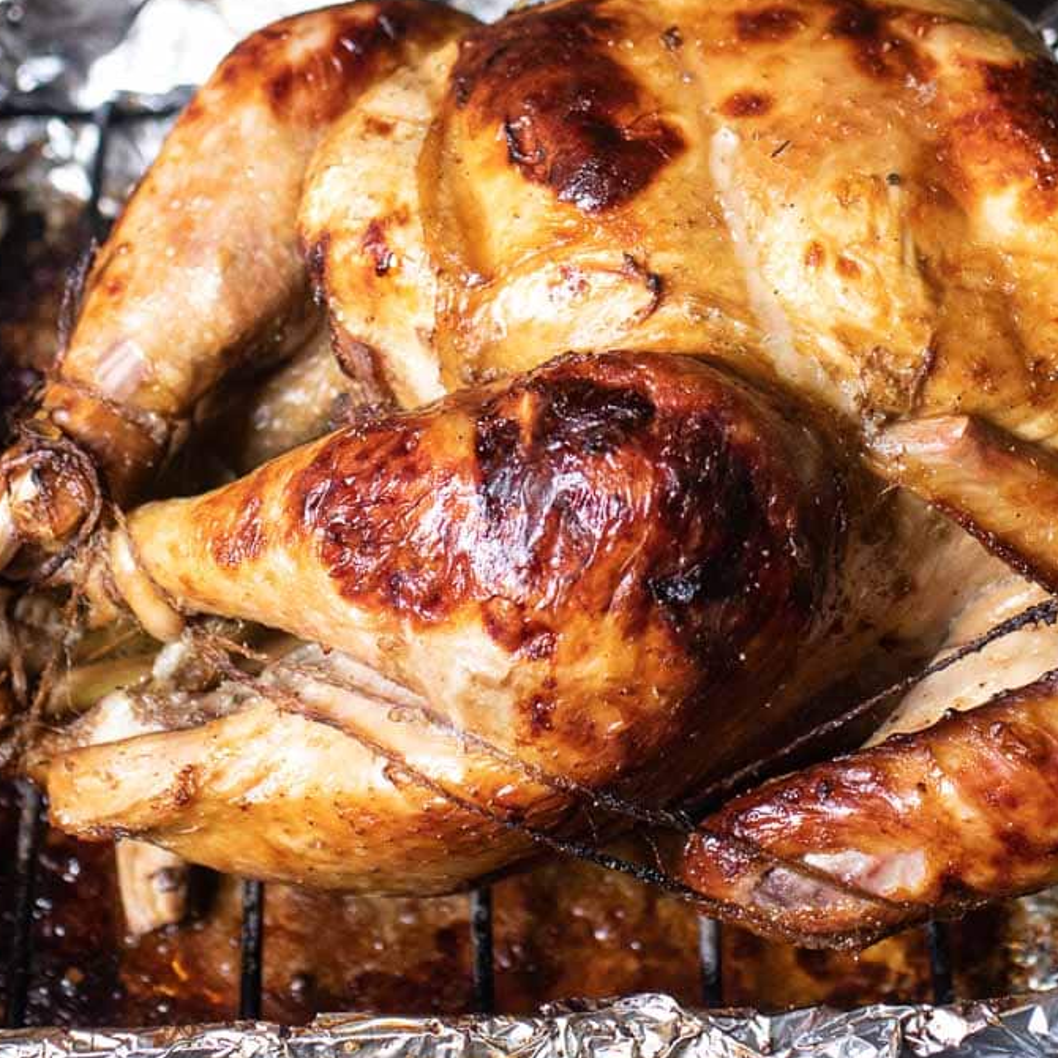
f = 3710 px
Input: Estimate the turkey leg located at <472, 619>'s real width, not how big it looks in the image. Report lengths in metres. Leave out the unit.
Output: 0.096
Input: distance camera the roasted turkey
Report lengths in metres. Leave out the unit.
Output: 0.798
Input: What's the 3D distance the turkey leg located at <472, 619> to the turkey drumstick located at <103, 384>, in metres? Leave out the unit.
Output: 0.141
